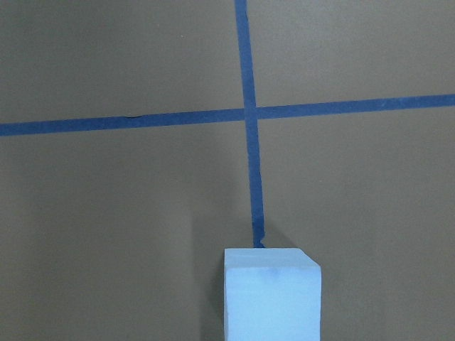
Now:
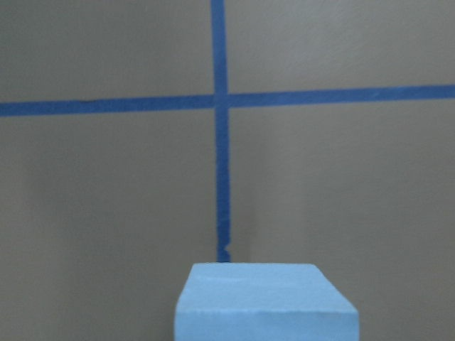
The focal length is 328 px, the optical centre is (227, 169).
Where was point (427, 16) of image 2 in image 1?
[424, 35]
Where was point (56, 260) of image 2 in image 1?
[112, 257]
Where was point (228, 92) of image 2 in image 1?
[256, 106]
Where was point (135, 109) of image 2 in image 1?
[176, 122]
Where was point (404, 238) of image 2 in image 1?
[411, 226]
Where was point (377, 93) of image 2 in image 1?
[384, 103]
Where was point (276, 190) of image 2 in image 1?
[301, 189]
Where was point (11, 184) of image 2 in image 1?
[69, 192]
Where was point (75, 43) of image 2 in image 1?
[120, 66]
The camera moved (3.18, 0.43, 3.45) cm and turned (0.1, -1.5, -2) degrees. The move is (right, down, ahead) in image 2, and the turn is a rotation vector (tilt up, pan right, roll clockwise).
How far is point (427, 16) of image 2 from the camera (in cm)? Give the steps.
Match in image 1: (424, 35)
Lens distortion: small
Corrected for the turn = (424, 35) rotated by (-0.1, 1.5, 2) degrees = (440, 41)
Parallax in y = 41 - 16 = 25 px
Pixels from centre = 41 - 169 = -128 px
Depth = (focal length × move down - pixels from centre × move ahead) / parallax = (328 × 0.43 - (-128) × 3.45) / 25 = (141.04 - (-441.6)) / 25 = 582.64 / 25 = 23.3 cm
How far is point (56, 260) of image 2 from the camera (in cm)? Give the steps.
Match in image 1: (112, 257)
Lens distortion: small
Corrected for the turn = (112, 257) rotated by (-0.1, 1.5, 2) degrees = (119, 253)
Parallax in x = 119 - 56 = 63 px
Pixels from centre = 119 - 227 = -108 px
Depth = (focal length × move right - pixels from centre × move ahead) / parallax = (328 × 3.18 - (-108) × 3.45) / 63 = (1043.04 - (-372.6)) / 63 = 1415.64 / 63 = 22.5 cm
